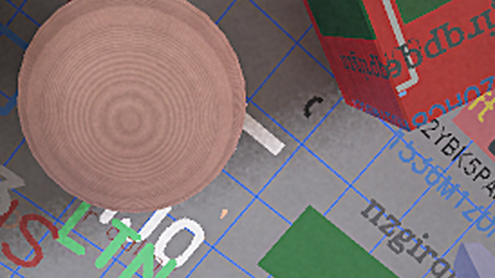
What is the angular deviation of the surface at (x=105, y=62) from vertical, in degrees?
65

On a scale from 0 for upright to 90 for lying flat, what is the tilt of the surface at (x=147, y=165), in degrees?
67

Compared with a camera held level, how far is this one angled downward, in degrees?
75

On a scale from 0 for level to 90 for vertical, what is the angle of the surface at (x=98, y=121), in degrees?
11

